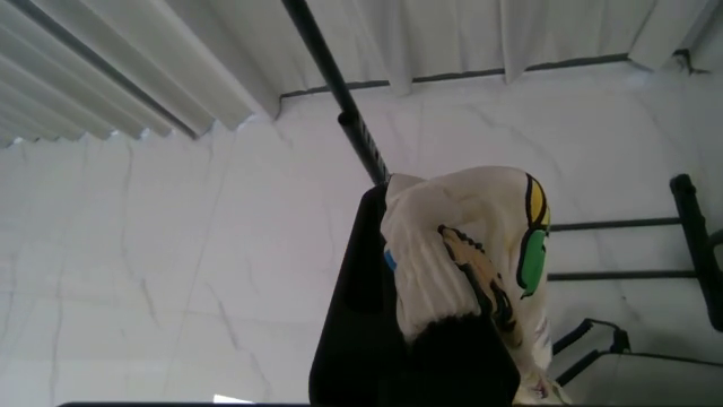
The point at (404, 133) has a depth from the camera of 1.33 meters.
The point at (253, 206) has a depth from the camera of 1.39 meters.
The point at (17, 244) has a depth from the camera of 1.71 meters.
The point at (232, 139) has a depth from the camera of 1.55 meters.
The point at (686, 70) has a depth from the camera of 1.12 meters.
